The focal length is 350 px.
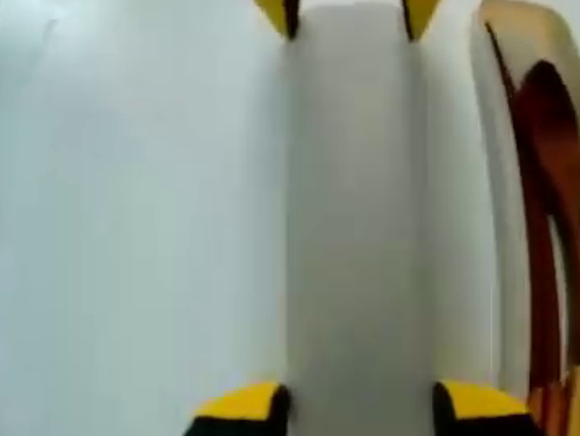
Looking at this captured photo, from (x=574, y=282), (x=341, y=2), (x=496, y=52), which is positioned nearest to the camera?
(x=574, y=282)

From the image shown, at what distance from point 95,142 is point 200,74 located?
7.7 cm

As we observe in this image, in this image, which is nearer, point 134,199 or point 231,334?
point 231,334

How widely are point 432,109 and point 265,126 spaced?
0.074 m

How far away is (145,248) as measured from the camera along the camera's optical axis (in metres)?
0.152

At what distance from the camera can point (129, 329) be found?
0.480 ft

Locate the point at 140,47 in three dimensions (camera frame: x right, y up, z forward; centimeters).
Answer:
(-10.4, 11.0, 18.9)

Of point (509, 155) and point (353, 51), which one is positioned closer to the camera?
point (509, 155)

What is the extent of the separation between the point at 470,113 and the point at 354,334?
0.105 m

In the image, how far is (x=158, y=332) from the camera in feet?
0.465

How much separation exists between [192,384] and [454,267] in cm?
12.1

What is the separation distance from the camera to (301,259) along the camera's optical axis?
0.132 m

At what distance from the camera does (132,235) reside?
0.510 ft

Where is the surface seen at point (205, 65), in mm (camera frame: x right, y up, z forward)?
(-49, 81, 168)

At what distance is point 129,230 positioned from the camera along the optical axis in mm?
157

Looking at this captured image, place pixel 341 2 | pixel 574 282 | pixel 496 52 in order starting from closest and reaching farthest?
pixel 574 282 < pixel 496 52 < pixel 341 2

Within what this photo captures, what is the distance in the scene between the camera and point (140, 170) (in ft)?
0.533

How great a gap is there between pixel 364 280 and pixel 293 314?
31 millimetres

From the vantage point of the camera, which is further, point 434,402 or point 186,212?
point 186,212

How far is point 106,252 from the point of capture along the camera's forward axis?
158 mm

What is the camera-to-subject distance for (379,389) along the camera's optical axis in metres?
0.113

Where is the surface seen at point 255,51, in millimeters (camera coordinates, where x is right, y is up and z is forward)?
(-21, 86, 162)

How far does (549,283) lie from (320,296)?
8.9cm
